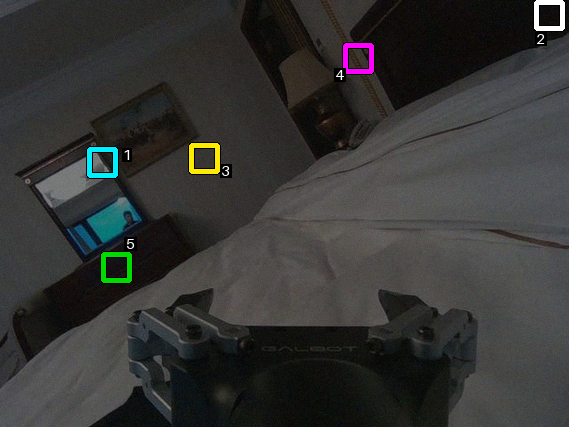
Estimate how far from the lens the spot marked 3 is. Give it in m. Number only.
3.51
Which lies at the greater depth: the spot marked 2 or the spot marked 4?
spot marked 4
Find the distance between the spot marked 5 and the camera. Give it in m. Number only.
2.88
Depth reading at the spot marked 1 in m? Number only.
3.27
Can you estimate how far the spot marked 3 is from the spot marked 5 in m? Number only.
1.32
